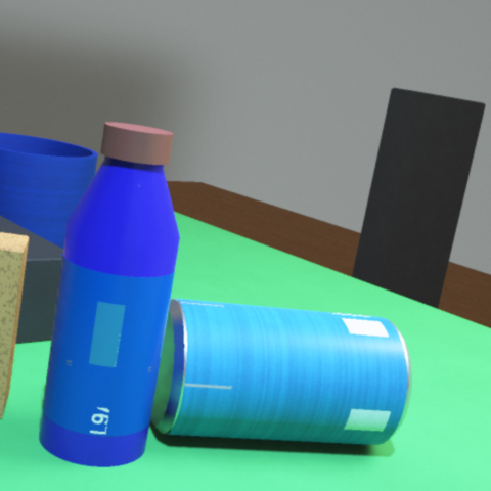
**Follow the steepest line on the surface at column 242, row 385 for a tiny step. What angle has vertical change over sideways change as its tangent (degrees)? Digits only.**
80

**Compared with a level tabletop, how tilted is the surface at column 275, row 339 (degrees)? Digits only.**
39

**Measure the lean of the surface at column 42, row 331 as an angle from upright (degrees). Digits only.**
0

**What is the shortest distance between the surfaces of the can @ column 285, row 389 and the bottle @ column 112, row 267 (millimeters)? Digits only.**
5

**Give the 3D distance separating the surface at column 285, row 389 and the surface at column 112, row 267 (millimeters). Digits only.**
106

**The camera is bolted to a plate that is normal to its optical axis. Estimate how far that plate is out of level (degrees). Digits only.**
78

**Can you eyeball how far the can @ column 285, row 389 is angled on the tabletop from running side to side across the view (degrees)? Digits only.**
17

